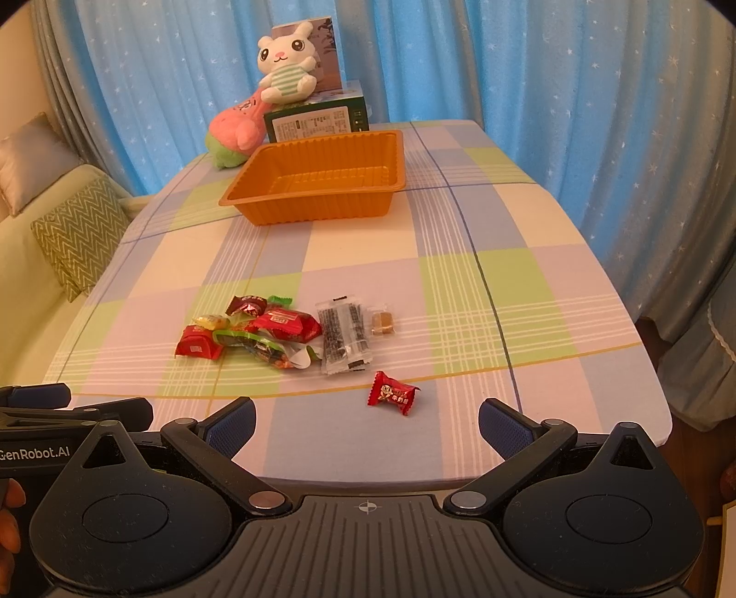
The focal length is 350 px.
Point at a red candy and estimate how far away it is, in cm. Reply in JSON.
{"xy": [387, 389], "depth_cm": 28.1}
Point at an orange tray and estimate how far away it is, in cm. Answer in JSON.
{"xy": [351, 175], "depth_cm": 57.9}
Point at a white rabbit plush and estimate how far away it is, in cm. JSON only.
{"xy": [287, 61], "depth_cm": 52.8}
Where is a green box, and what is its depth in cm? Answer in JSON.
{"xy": [333, 111], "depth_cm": 58.1}
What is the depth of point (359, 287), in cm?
39.5
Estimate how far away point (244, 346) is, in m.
0.328
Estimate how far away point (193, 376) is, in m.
0.335
